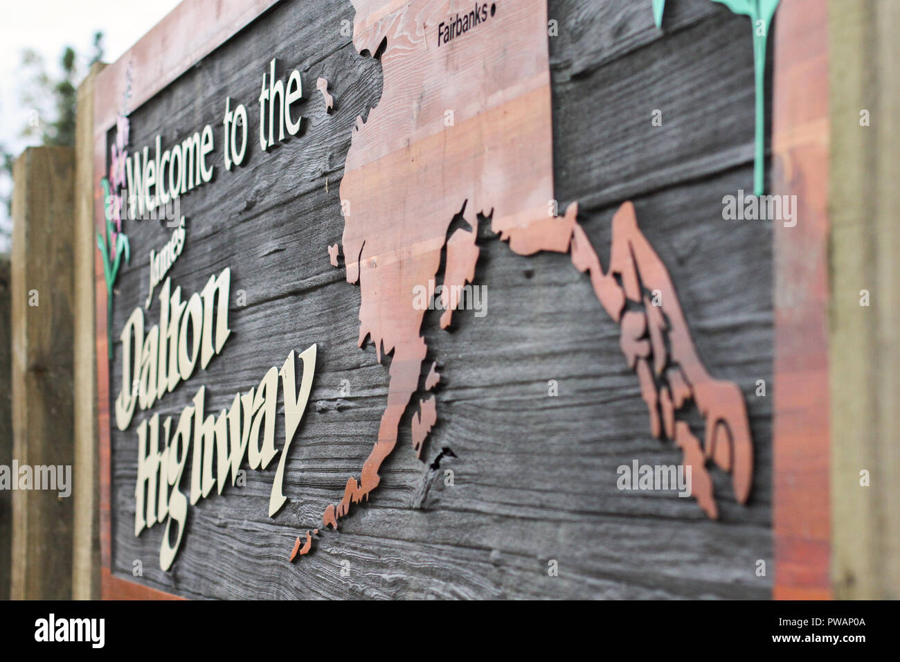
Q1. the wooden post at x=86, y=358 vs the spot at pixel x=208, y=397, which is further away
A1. The wooden post at x=86, y=358.

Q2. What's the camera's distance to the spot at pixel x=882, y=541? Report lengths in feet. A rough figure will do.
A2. Approximately 7 ft.

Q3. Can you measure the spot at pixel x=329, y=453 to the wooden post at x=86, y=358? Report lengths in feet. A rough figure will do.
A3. Approximately 4 ft.

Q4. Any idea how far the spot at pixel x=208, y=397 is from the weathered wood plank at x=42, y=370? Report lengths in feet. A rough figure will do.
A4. Approximately 3 ft.

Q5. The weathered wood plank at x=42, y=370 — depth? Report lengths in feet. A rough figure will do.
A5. Approximately 13 ft.

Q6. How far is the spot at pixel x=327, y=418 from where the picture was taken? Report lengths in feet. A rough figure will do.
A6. Approximately 9 ft.

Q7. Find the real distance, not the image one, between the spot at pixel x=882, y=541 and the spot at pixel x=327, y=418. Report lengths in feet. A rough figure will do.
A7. Approximately 4 ft.

